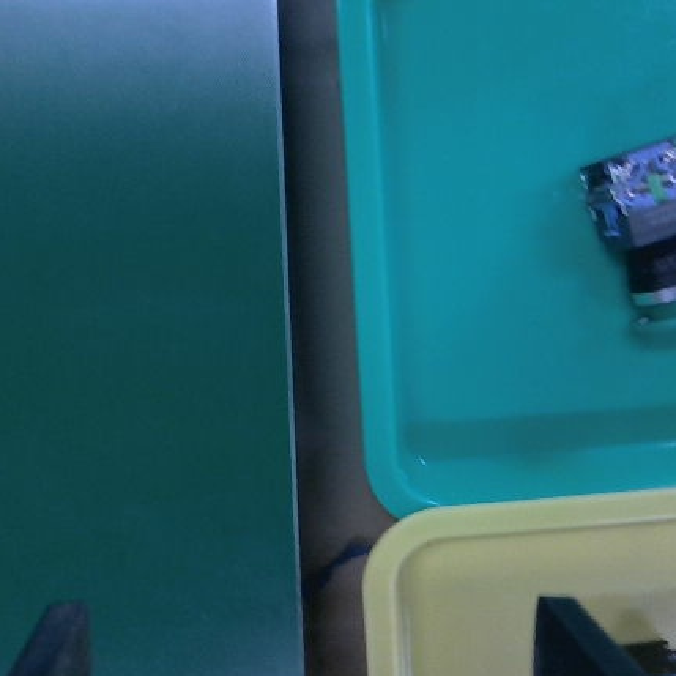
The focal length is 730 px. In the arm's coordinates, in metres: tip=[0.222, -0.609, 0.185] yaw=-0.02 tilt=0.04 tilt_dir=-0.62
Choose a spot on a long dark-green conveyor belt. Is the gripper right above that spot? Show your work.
Long dark-green conveyor belt: pixel (70, 133)
Spot straight below the gripper: (276, 474)
Offset right in the image ≈ -0.069 m
Offset up in the image ≈ 0.125 m
Image right, in the arm's axes = (cos(yaw), sin(yaw)) = (cos(-0.02), sin(-0.02)) = (1.000, -0.020)
Image up, in the arm's axes = (-sin(yaw), cos(yaw)) = (0.020, 1.000)
Move = offset right × image right + offset up × image up = -0.069 × (1.000, -0.020) + 0.125 × (0.020, 1.000) = (-0.067, 0.126) m
Target = tip + move = (0.222, -0.609) + (-0.067, 0.126) = (0.155, -0.483) m
Length of the move = √((-0.067)² + 0.126²) = 0.143 m
Lined up (within 0.02 m)? 0.143 ≥ 0.02, so no
